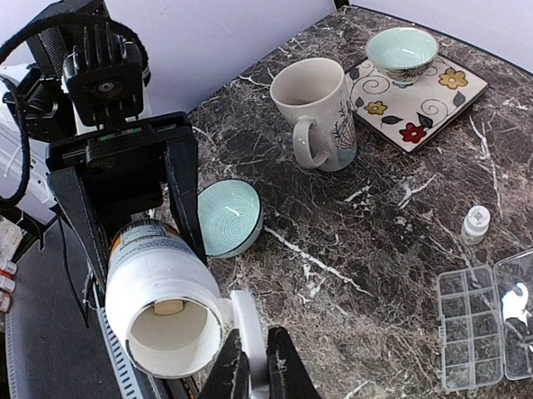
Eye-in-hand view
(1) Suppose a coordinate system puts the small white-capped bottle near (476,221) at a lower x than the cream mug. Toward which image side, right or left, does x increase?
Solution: left
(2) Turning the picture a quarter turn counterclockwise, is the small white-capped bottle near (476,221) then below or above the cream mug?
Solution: above
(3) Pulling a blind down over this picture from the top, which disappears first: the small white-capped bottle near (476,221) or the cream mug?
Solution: the cream mug
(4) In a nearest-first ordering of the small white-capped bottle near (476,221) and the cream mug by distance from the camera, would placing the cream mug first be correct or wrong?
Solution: wrong
